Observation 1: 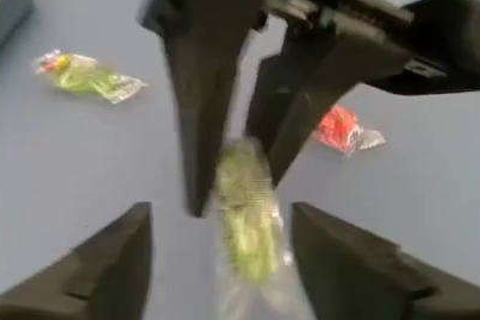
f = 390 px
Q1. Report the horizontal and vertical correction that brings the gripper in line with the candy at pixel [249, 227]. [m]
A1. 0.010 m right, then 0.006 m down

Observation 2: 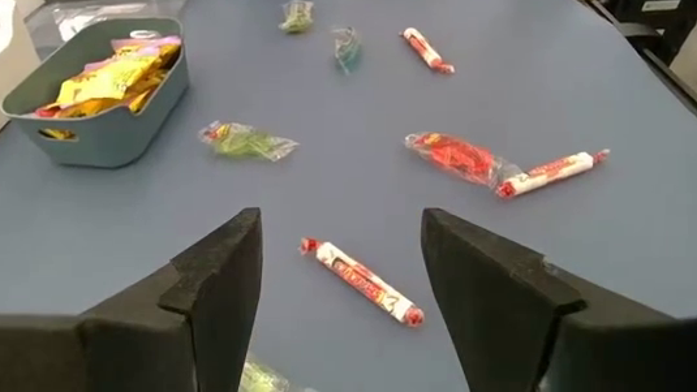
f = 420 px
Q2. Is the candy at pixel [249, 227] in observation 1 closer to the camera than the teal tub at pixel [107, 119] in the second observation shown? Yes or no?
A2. Yes

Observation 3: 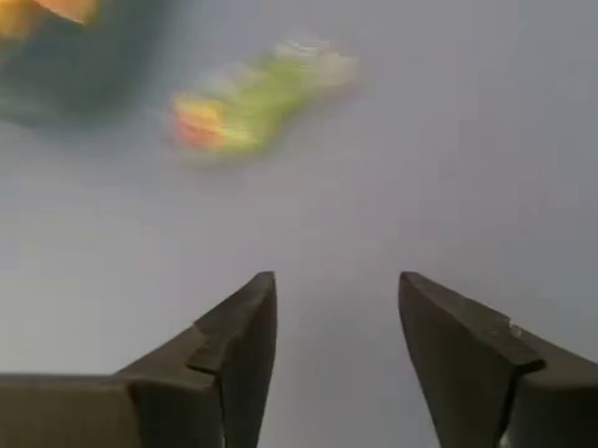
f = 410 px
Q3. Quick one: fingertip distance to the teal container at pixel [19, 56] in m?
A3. Approximately 0.139 m

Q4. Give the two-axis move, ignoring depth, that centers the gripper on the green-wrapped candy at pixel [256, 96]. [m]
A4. 0.028 m left, then 0.050 m up

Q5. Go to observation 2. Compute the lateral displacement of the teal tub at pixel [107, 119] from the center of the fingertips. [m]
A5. 0.151 m left

